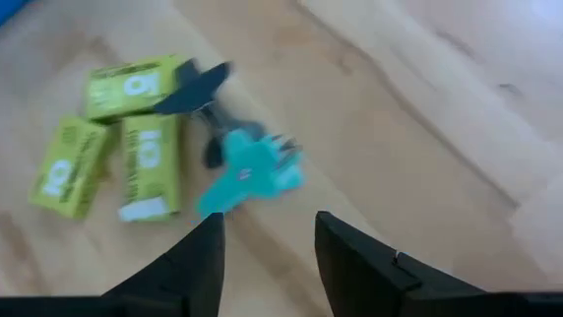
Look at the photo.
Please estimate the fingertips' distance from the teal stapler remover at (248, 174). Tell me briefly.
Looks like 32mm.

